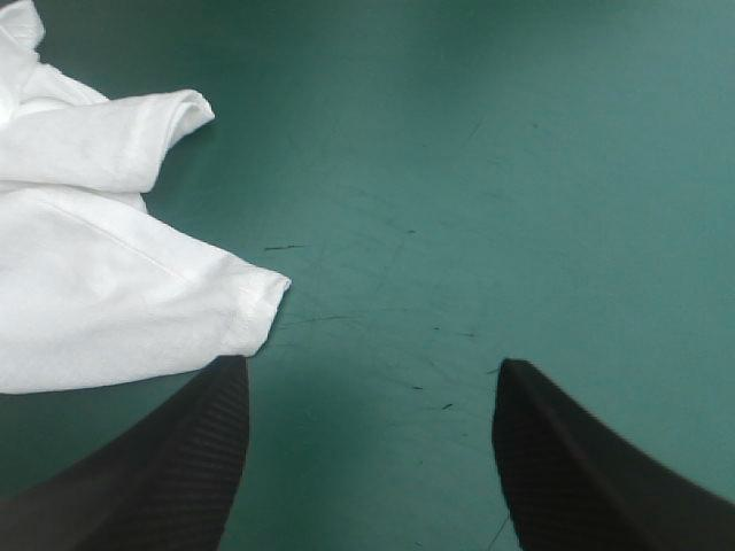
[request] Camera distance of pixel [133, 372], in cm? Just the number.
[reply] 27.9
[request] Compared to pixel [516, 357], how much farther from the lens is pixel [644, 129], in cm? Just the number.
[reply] 4.9
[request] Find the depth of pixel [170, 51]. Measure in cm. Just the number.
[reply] 34.0
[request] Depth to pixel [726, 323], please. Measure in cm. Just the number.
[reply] 34.0
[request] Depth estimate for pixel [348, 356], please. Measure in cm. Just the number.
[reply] 30.7
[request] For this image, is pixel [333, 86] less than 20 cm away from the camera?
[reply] no
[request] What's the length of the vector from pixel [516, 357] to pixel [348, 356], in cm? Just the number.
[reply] 9.5
